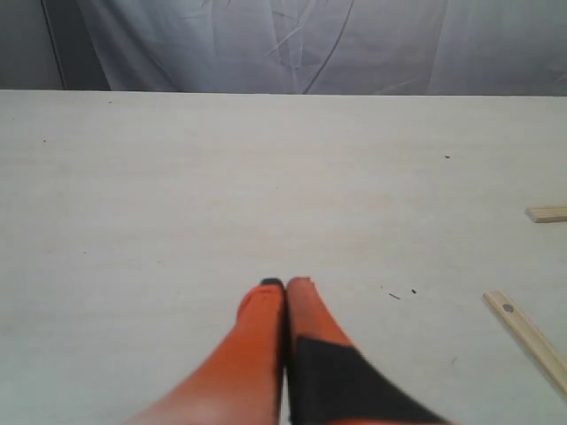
> Need the closer of the spot at pixel column 14, row 285 and the spot at pixel column 345, row 405 to the camera.
The spot at pixel column 345, row 405.
> Tell me the distance from the camera to the spot at pixel column 284, row 312. (Unit: centimetres) Round it.
10 centimeters.
> Which is the far one, the spot at pixel column 227, row 401 or the spot at pixel column 565, row 364?
The spot at pixel column 565, row 364.
> If I'm looking through this camera, how far away is the spot at pixel column 272, row 142 (centimetres)? Round it.
55 centimeters.
> How far does the spot at pixel column 188, row 150 lie from the point of view of this shot (centimetres)? Round it.
52 centimeters.
> distance the spot at pixel column 188, row 150 and the spot at pixel column 345, row 405
(Unit: centimetres) Round it.
48 centimeters.
> The spot at pixel column 284, row 312 from the spot at pixel column 272, row 142, distance (centimetres)? Round it.
46 centimeters.
